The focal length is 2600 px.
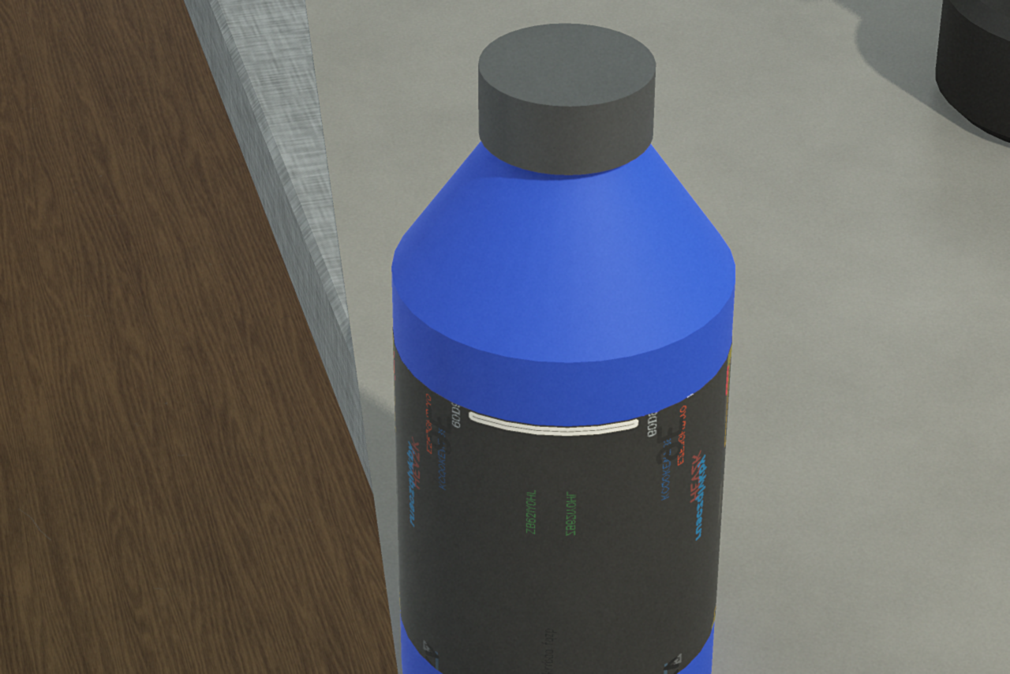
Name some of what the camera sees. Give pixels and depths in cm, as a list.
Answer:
- bottle (561, 381): 43.8 cm

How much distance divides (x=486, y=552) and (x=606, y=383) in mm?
43

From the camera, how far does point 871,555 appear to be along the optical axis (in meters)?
0.540

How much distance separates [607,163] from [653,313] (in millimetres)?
27

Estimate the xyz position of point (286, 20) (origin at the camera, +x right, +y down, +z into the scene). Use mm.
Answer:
(-62, -90, 743)

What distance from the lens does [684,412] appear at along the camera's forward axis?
0.452 m

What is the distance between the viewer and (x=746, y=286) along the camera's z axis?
0.626 meters

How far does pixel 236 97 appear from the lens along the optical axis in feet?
2.399

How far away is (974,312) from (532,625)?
0.628ft

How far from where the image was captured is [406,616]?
493mm

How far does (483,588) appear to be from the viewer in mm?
467

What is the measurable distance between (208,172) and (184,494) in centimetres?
51.5

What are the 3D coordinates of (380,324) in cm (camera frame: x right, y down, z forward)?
(-2.9, -0.3, 61.2)

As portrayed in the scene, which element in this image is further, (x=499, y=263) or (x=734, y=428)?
(x=734, y=428)

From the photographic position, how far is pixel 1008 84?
0.672 meters

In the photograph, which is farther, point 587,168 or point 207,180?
point 207,180

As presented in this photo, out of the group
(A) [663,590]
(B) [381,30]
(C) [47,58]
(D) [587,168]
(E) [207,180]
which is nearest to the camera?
(D) [587,168]

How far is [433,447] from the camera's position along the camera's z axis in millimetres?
459
